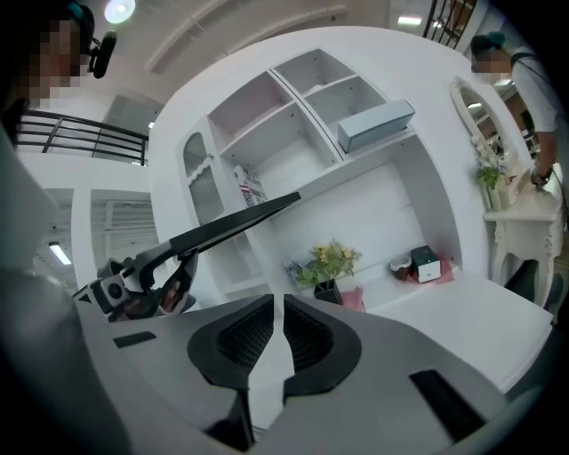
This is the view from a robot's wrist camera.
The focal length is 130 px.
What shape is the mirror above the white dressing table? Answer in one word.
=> Oval
Tell me the distance from the viewpoint to the long grey box at (x=375, y=124). (in mm)
=> 269mm.
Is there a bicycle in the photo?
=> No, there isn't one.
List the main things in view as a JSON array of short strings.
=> ["white shelving unit", "long grey box", "potted plant with yellow flowers", "small black and white box", "white desk surface", "white dressing table", "mirror", "people", "black railing", "ceiling lights", "black gripper fingers"]
depth of the spot at (x=227, y=112)
(in mm)
=> 611mm.
